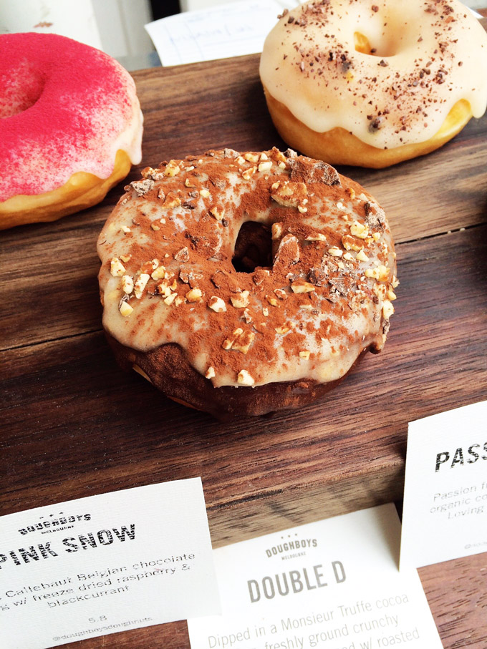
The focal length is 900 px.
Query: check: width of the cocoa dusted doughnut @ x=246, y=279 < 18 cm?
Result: yes
